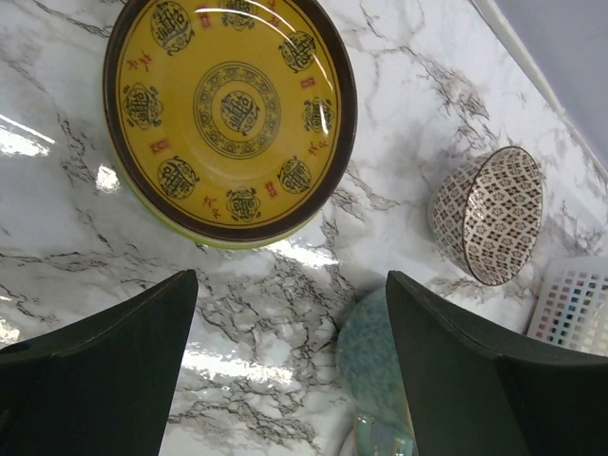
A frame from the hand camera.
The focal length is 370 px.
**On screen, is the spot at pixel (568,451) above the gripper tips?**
no

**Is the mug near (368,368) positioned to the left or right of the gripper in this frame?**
right

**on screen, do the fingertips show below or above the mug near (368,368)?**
above

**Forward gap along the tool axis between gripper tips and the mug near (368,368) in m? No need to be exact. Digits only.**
0.01

